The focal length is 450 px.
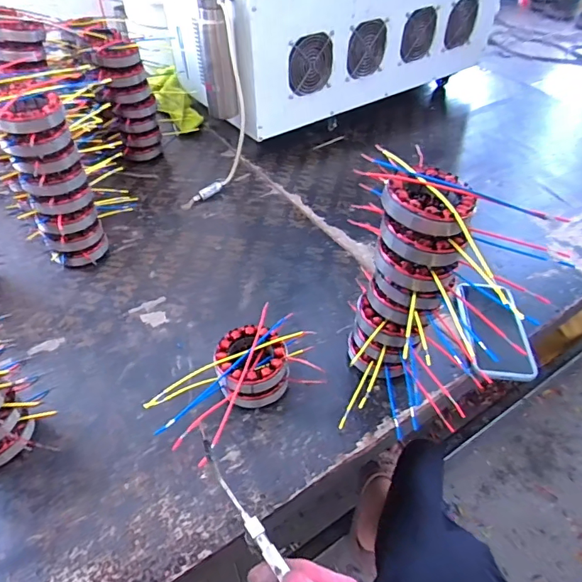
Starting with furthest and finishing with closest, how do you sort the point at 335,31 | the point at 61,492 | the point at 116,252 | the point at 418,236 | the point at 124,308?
the point at 335,31 > the point at 116,252 > the point at 124,308 > the point at 61,492 > the point at 418,236

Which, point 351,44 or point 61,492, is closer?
point 61,492

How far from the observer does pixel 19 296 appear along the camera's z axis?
68.6cm

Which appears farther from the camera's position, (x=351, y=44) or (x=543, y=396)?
(x=543, y=396)

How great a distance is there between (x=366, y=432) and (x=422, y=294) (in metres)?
0.179

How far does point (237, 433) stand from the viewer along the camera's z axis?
0.527 metres

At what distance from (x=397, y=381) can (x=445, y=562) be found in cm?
19.7

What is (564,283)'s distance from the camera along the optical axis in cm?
68.7

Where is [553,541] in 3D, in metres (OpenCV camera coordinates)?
(0.552, 0.527, 0.945)

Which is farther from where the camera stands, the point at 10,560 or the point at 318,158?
the point at 318,158

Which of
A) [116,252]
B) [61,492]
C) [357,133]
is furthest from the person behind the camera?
[357,133]

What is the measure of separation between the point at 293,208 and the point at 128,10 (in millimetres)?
803

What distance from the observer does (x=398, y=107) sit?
1242 mm

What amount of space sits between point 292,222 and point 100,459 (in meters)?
0.487

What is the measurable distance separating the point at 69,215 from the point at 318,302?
1.298 ft

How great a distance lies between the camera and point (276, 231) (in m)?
0.787

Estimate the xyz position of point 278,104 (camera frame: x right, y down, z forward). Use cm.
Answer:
(-2.6, -37.7, 90.7)

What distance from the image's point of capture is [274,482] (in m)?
0.486

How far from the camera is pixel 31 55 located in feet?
2.501

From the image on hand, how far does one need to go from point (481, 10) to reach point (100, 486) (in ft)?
4.137

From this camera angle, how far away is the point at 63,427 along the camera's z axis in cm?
53.0

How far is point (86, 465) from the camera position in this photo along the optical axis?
1.634ft

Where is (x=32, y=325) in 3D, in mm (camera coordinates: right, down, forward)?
(-371, 50, 646)
